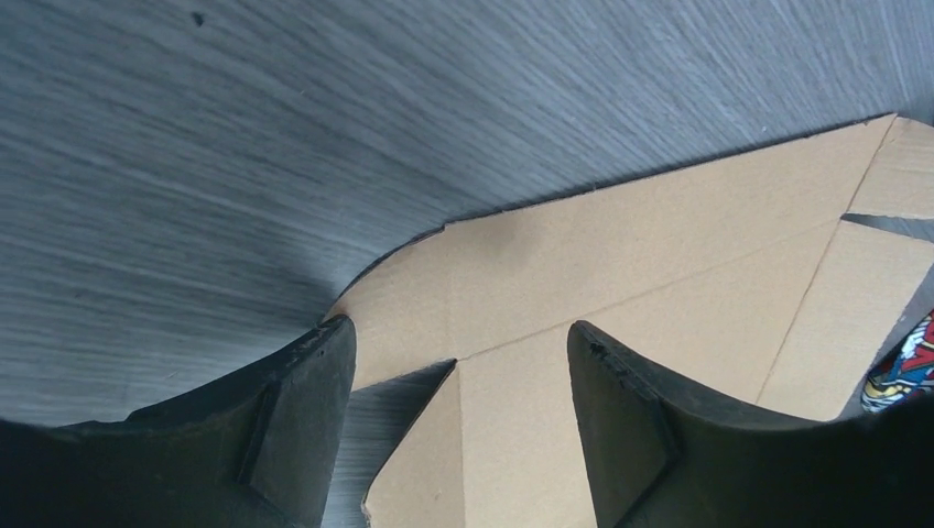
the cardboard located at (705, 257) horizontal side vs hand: Right.
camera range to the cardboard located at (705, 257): 0.226 metres.
